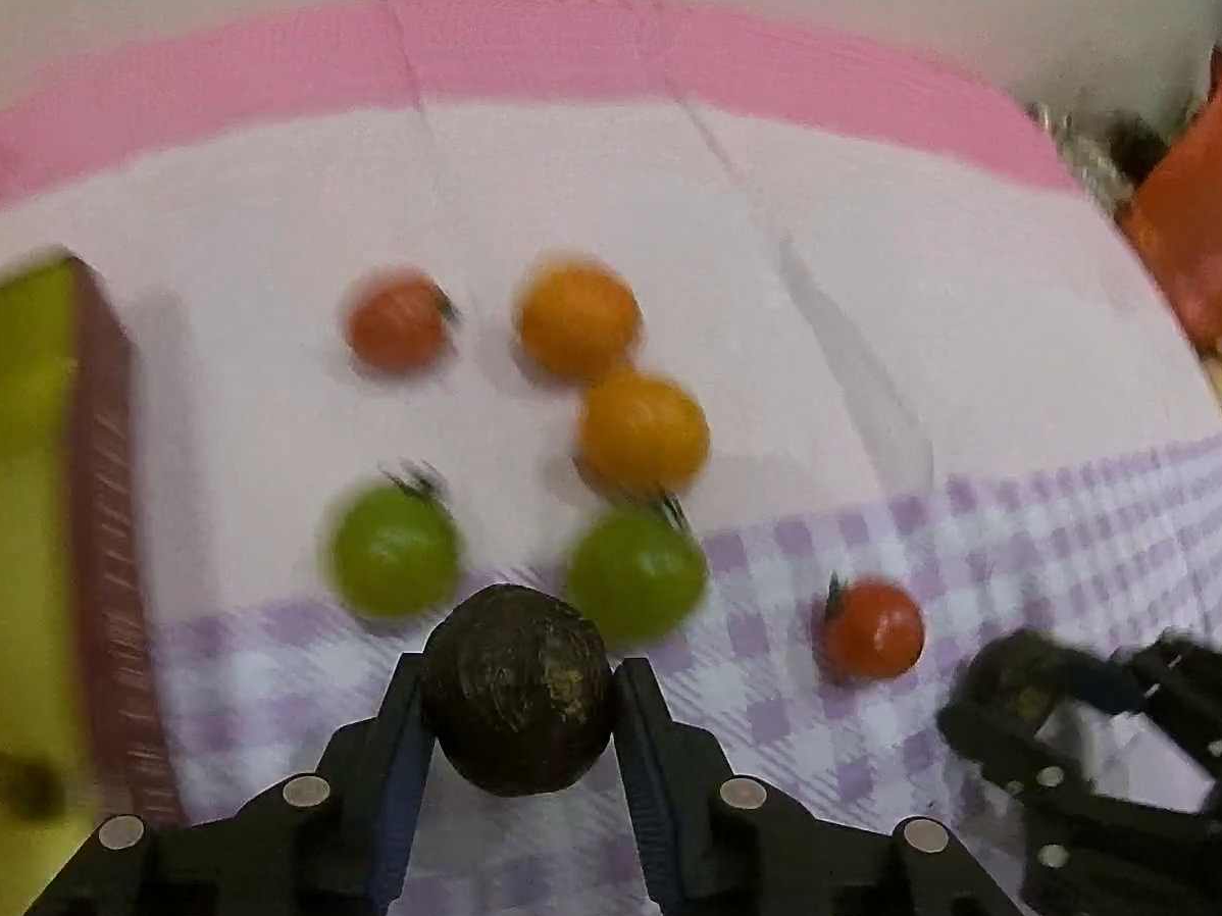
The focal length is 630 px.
more remote of the dark fruit and the checked cloth:
The checked cloth.
the red tomato est. width:
3.5 cm.
width (the dark fruit):
3.5 cm.
